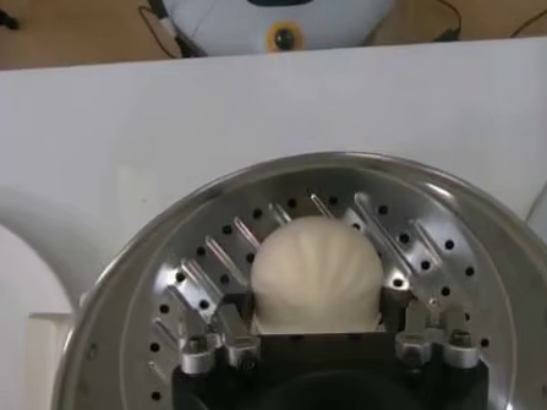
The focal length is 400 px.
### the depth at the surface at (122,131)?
425 mm

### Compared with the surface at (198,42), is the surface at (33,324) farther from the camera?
No

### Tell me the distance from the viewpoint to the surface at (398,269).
283 mm

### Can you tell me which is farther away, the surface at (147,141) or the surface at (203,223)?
The surface at (147,141)

